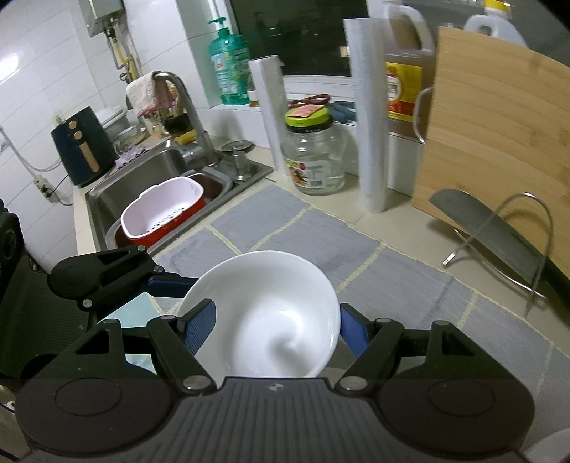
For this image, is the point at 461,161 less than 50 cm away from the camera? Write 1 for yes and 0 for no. 1
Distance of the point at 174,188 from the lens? Close to 65.5 cm.
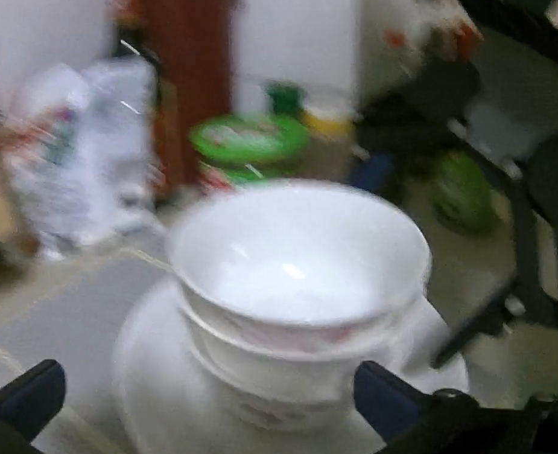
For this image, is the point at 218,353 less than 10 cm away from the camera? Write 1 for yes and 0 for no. 0
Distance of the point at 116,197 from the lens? Close to 36.6 cm.
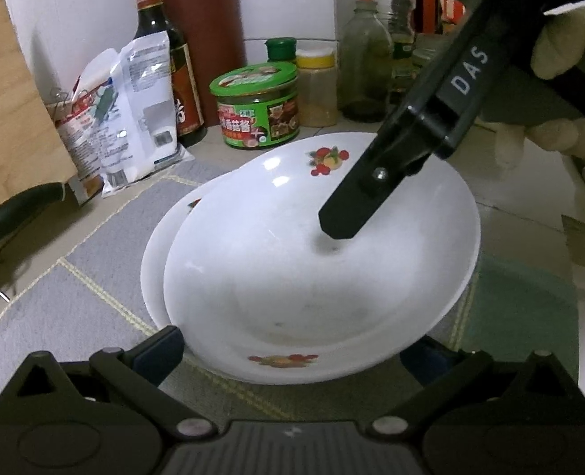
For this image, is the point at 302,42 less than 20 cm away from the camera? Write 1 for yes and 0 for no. 0
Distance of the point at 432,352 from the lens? Close to 10.3 cm.
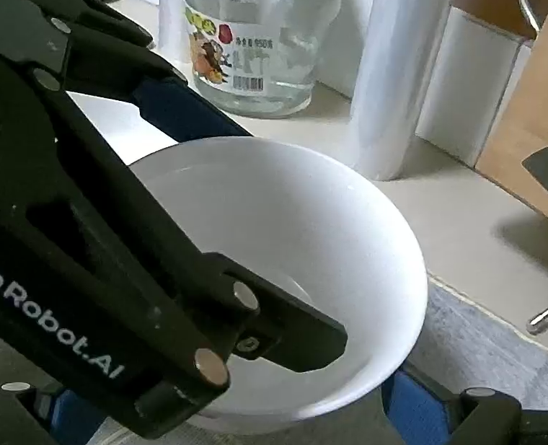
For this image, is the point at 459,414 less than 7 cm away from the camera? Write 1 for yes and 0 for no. 0
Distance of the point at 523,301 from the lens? Close to 29.6 cm.
